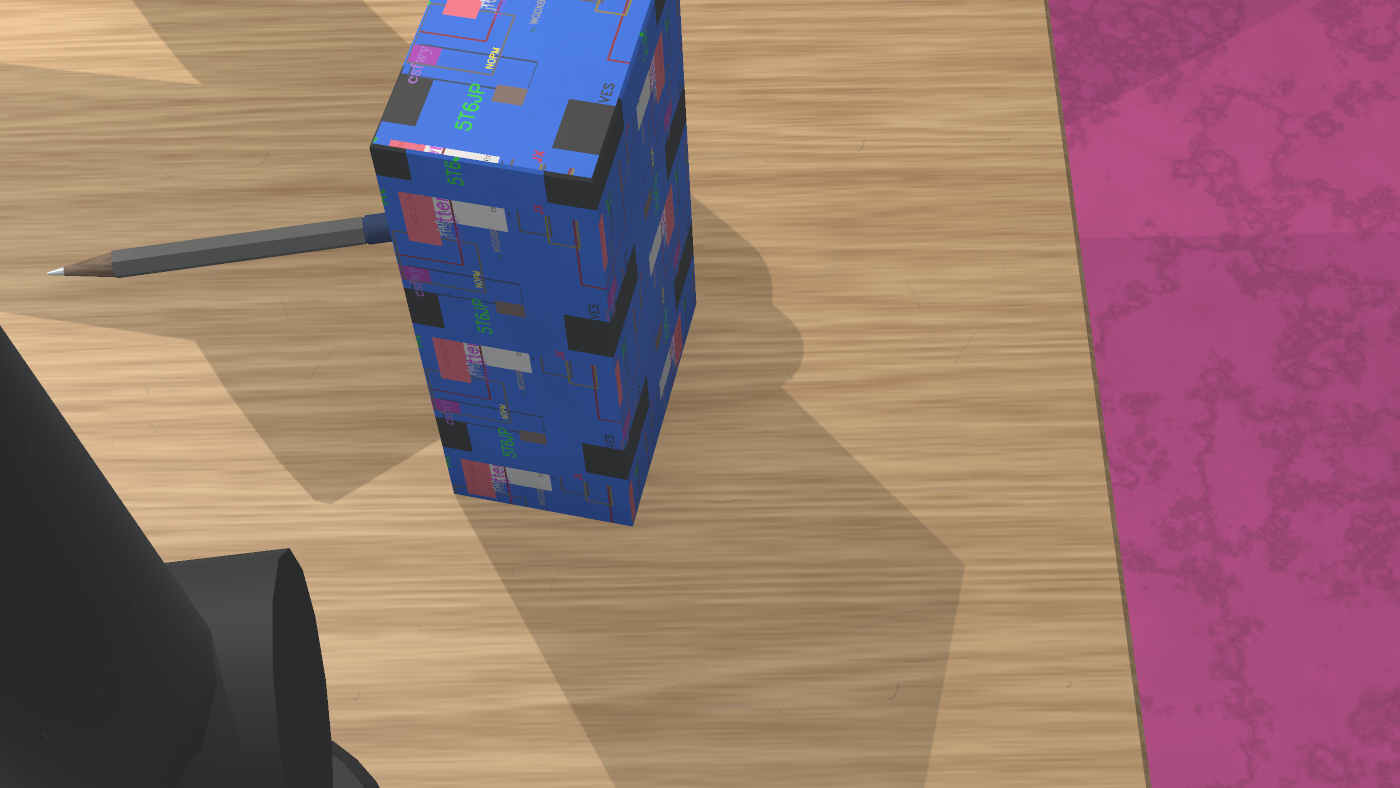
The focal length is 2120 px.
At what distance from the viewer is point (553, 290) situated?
56.4 cm

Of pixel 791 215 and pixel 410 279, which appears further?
pixel 791 215

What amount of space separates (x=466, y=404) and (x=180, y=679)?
0.675 feet

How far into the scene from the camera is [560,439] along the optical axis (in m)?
0.627

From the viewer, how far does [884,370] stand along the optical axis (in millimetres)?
691

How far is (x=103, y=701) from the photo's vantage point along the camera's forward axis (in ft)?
1.302

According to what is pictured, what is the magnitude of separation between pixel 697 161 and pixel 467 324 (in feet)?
0.591

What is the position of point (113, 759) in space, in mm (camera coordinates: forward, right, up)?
(418, -116, -72)

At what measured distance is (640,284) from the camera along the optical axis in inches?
23.79

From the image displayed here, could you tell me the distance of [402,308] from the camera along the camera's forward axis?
712mm

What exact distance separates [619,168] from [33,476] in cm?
24.0

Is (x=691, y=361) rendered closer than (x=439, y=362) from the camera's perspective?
No

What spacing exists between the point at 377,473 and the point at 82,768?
26.6 centimetres

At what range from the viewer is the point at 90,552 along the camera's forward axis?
0.366 meters

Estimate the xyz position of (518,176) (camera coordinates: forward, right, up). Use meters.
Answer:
(0.526, -0.045, 0.054)

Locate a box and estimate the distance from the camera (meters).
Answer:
[544, 240], 0.546 meters

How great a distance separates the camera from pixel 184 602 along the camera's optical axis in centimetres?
43.4

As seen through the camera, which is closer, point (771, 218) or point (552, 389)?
point (552, 389)
